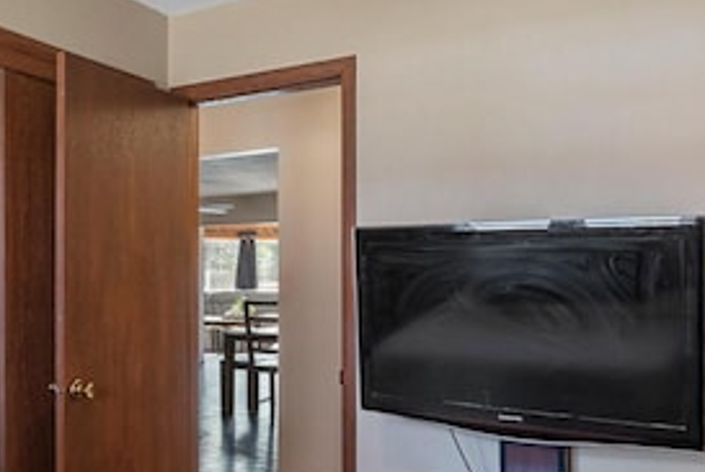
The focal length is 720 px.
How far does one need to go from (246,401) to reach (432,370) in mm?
4760

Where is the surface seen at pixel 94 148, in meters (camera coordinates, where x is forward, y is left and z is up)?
(2.61, 0.98, 0.33)

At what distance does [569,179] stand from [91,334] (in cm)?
175

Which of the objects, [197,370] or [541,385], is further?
[197,370]

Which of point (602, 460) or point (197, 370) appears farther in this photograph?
point (197, 370)

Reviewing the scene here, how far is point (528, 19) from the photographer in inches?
102

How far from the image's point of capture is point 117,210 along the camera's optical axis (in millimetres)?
2712

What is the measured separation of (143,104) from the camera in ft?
9.49

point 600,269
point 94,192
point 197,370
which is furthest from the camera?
point 197,370

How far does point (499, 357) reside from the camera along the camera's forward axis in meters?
2.24

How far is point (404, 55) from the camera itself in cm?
277

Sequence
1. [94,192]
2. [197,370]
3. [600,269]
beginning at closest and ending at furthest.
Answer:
[600,269]
[94,192]
[197,370]

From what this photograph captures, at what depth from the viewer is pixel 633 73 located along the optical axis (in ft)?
8.01

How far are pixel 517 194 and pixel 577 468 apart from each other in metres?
0.92

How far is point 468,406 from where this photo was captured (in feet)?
7.44

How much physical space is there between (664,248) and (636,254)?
0.07m

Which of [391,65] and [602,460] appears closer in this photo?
[602,460]

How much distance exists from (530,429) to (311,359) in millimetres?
2423

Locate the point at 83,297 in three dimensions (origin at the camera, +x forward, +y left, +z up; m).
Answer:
(2.51, 1.00, -0.23)

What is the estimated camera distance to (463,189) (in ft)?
8.64

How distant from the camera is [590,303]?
214cm

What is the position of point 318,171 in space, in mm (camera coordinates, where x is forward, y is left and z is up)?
(4518, 239, 387)

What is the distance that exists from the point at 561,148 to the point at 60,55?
70.2 inches
